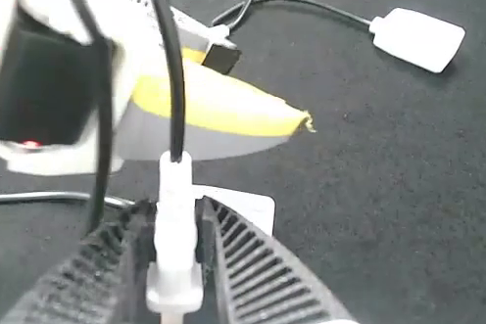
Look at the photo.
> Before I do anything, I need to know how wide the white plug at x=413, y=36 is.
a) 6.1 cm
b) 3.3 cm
b)
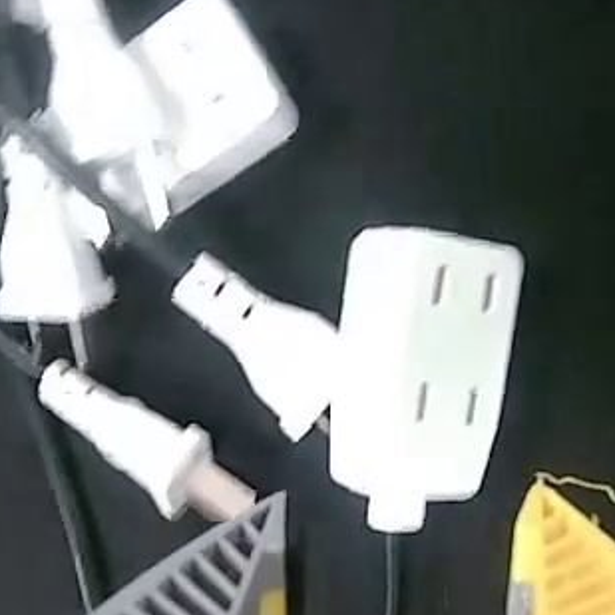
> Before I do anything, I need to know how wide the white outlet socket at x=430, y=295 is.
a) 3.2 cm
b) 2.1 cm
a)
